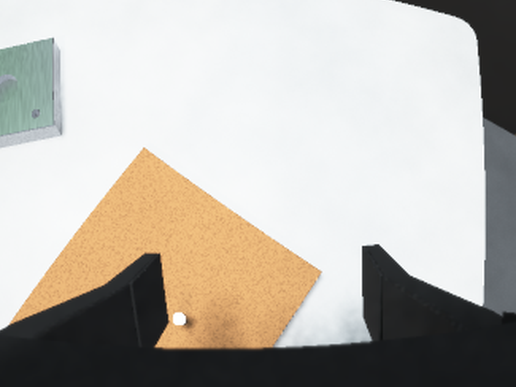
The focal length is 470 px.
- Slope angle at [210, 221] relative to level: 0°
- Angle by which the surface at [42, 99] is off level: 0°
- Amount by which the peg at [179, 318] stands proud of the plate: 2cm
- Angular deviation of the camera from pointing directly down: 16°
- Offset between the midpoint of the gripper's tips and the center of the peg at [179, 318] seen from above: 3cm
